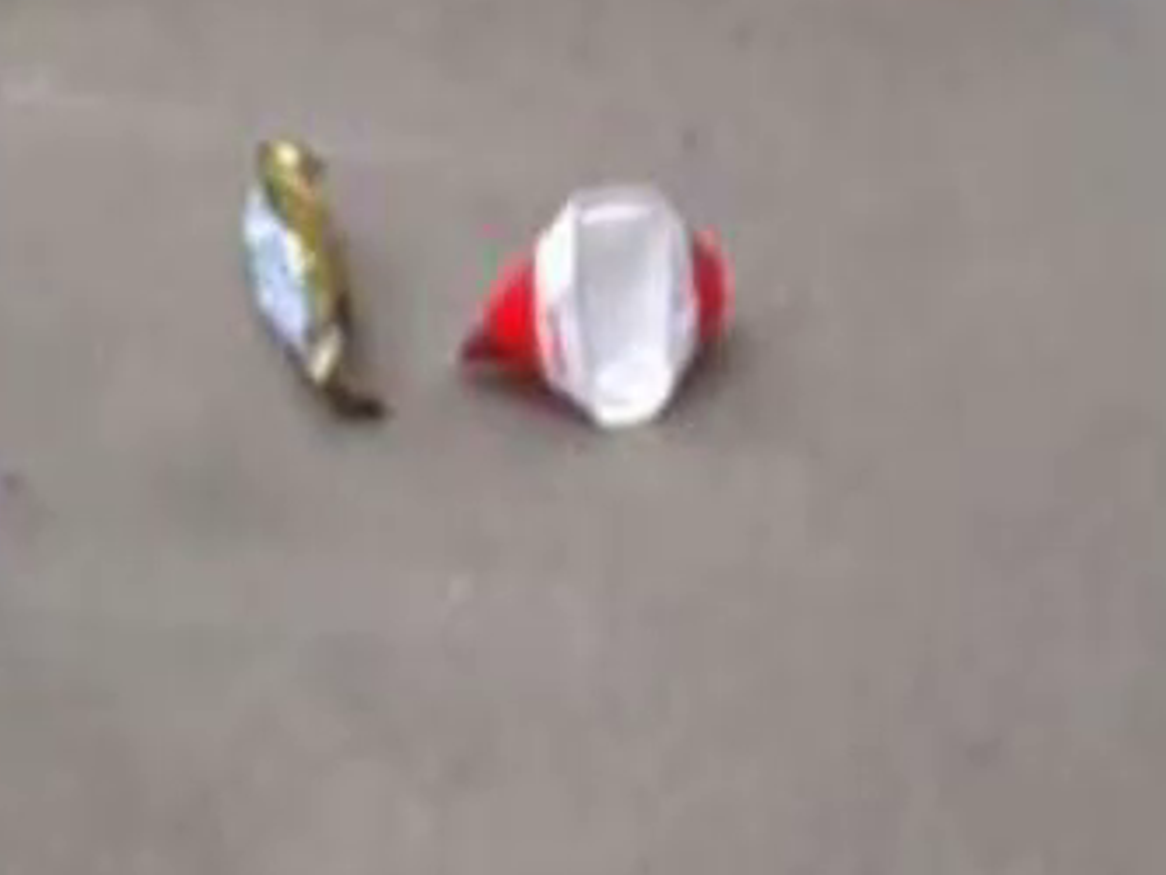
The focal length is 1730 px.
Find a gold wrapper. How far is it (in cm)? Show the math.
Location: (299, 271)
Edges: (269, 141), (327, 404)
Apparent size = sqrt((327 - 269)^2 + (404 - 141)^2) = 269 px
True size ≈ 15.8 cm
Distance = focal length * true size / apparent size = 1730 * 15.8 / 269 = 101.6 cm
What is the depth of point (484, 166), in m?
1.145
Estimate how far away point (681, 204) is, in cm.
110.7
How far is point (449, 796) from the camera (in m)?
0.727
